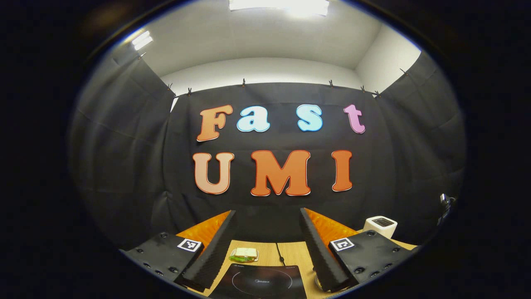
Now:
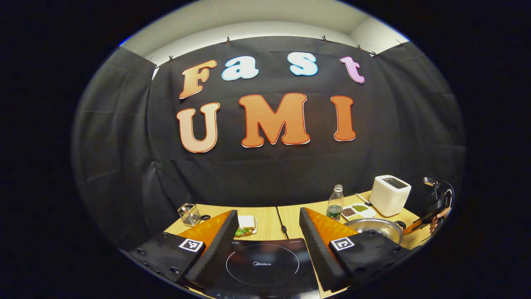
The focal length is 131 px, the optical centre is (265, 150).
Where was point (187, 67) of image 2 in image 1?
[205, 107]
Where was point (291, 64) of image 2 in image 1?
[299, 119]
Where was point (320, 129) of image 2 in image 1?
[320, 182]
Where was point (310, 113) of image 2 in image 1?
[312, 168]
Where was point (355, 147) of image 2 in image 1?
[351, 193]
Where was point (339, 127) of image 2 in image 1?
[337, 179]
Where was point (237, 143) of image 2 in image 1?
[247, 191]
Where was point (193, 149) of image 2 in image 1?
[206, 190]
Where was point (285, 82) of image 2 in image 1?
[292, 138]
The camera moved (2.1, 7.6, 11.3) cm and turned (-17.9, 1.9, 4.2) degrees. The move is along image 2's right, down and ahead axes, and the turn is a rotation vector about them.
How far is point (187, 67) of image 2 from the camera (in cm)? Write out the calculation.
Match in image 1: (205, 107)
Lens distortion: too large to triangulate
Depth by eye ≈ 62.0 cm
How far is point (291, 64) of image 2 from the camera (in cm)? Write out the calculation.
Match in image 1: (299, 119)
Lens distortion: too large to triangulate
Depth by eye ≈ 57.5 cm
